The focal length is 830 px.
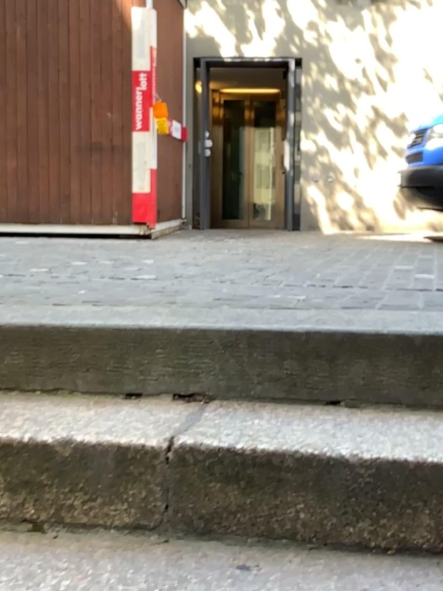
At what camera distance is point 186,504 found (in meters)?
1.50

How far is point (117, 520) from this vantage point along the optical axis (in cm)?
154

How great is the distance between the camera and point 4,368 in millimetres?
1871

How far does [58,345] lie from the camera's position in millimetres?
1855

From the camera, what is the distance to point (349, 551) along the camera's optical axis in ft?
4.68

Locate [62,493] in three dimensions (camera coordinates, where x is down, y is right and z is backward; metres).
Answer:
(0.36, -0.29, -1.55)

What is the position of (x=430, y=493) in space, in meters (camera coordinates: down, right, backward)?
(0.33, 0.35, -1.40)

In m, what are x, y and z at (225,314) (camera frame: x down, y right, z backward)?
(0.04, 0.01, -1.96)

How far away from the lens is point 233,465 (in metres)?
1.47

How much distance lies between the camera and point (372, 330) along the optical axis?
5.62ft

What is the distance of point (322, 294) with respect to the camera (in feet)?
7.39

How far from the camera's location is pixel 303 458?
1.43 m
